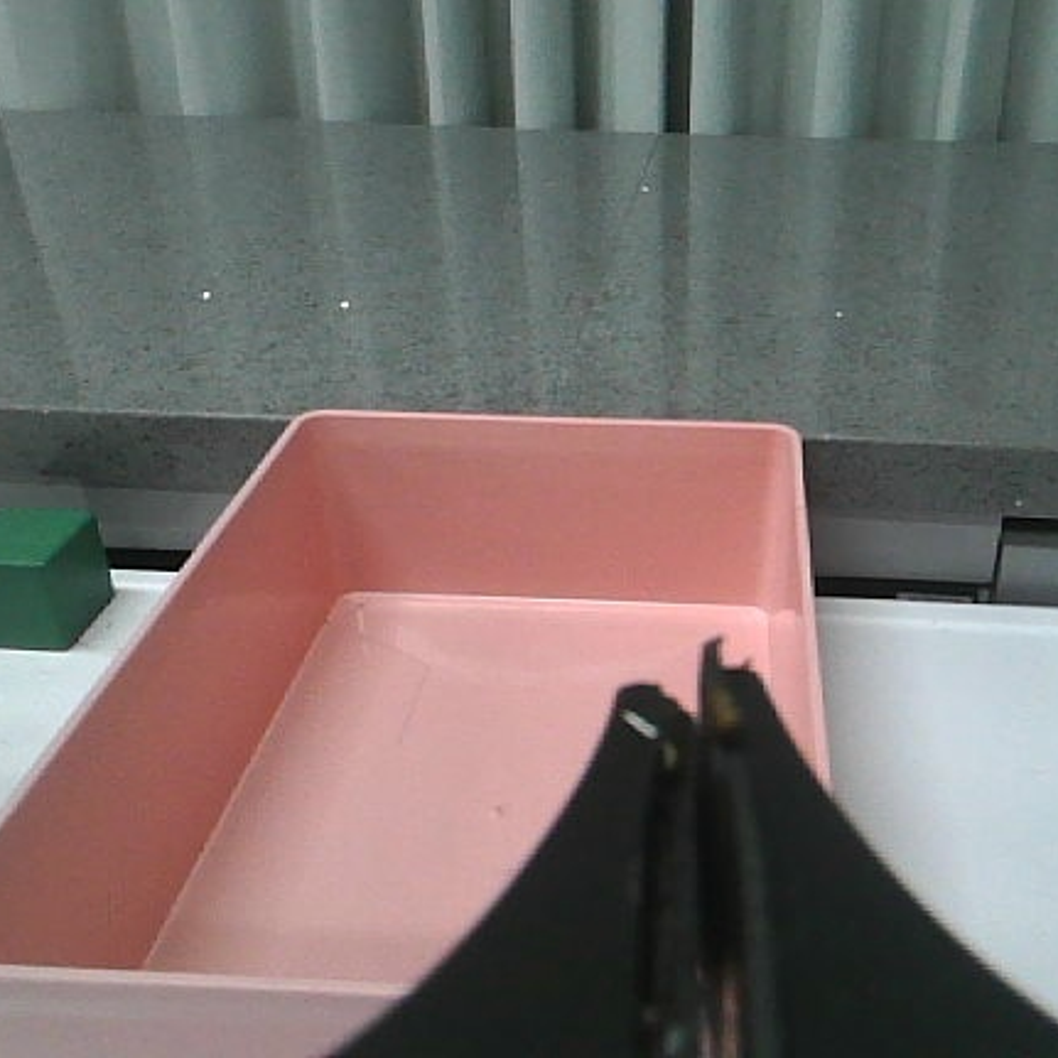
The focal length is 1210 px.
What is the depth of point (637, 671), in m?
0.564
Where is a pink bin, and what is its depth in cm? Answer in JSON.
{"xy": [347, 725], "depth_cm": 52.7}
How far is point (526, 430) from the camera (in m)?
0.569
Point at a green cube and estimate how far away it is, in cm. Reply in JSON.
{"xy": [30, 573], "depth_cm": 55.8}
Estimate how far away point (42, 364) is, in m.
0.643
